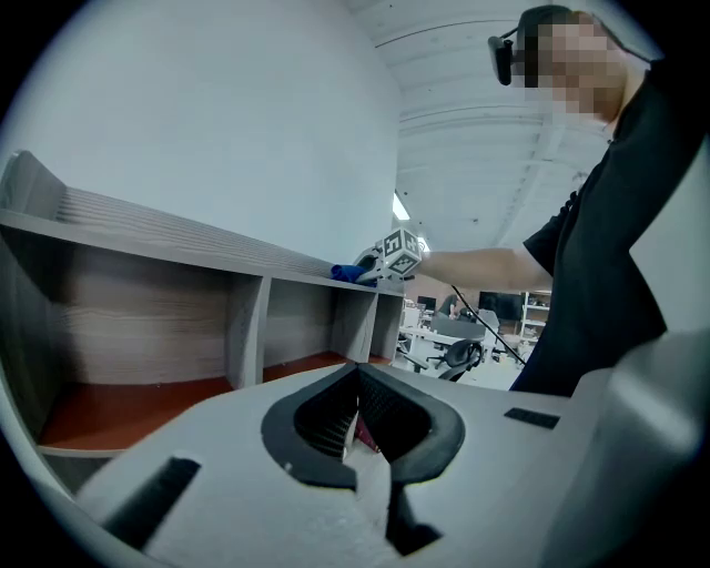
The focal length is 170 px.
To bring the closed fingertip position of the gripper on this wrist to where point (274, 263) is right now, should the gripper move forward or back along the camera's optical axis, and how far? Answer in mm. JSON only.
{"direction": "forward", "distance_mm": 207}

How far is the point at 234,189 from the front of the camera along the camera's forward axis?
246 millimetres

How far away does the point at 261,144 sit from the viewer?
26.6 centimetres

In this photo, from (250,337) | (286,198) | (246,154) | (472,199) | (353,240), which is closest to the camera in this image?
(250,337)

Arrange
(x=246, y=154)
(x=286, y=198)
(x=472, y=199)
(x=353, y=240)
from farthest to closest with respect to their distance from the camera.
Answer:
1. (x=472, y=199)
2. (x=353, y=240)
3. (x=286, y=198)
4. (x=246, y=154)

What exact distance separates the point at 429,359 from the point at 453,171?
3.437 metres

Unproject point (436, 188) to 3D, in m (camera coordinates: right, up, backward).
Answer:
(1.220, 1.420, -2.172)

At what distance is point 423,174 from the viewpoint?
1962mm

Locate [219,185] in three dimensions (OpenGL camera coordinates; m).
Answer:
(-0.239, 0.170, -0.222)

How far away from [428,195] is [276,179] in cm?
276.1

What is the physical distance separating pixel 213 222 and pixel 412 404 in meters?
0.351

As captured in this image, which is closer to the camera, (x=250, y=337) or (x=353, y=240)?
(x=250, y=337)

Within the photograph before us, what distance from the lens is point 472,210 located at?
2463 mm

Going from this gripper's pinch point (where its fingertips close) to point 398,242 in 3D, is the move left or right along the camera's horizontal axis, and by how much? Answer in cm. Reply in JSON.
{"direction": "right", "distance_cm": 8.8}

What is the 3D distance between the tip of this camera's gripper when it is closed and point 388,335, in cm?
59.2

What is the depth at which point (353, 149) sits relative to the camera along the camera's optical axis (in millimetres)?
519

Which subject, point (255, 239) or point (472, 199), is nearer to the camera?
point (255, 239)

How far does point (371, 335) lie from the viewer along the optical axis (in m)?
0.451

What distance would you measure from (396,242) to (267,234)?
275 mm

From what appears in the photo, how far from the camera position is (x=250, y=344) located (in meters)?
0.196

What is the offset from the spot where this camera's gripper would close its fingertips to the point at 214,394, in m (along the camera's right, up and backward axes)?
(-0.235, -0.128, -0.083)

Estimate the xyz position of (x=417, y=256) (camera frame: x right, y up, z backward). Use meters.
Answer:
(0.140, 0.058, -0.360)

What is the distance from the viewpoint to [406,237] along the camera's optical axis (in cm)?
35.7

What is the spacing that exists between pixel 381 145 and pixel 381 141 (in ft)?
0.104

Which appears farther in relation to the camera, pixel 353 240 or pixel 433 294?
pixel 433 294

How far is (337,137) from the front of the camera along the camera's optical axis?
17.59 inches

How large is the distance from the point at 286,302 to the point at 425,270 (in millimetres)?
343
